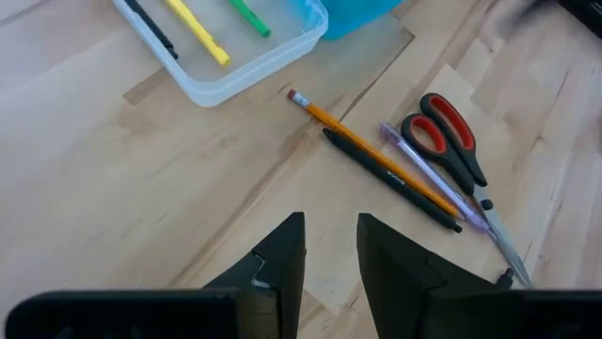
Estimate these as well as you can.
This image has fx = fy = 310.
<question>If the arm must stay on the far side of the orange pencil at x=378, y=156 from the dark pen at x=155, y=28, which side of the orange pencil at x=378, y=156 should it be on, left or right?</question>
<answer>Right.</answer>
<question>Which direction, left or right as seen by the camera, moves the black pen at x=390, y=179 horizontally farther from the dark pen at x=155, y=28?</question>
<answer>Right.</answer>
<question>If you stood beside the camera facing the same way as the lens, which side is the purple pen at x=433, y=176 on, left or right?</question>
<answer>Right.</answer>
